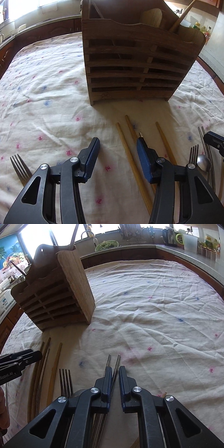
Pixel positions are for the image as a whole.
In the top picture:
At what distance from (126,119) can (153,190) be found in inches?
4.05

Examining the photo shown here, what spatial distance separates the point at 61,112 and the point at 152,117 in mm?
134

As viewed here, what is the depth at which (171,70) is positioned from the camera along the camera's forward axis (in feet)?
0.385

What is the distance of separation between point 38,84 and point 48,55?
0.133 meters

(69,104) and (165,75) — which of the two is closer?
(165,75)

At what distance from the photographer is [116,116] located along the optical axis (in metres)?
0.148

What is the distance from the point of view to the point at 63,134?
125 millimetres

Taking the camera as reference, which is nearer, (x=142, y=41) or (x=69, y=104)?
(x=142, y=41)

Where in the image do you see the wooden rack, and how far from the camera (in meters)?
[136,69], 0.113 meters

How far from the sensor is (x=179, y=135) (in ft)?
0.456

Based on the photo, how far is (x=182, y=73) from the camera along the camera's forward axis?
0.404 ft

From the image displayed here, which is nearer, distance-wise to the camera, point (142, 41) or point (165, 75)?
point (142, 41)

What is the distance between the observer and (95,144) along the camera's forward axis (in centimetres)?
10.7

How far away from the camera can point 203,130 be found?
0.483ft

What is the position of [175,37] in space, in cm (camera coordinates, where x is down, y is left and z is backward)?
(-8.0, -6.5, -7.6)

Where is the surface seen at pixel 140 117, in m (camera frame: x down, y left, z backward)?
(0.008, -0.041, -0.150)

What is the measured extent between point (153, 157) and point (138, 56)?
0.326ft

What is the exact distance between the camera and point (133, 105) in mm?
161
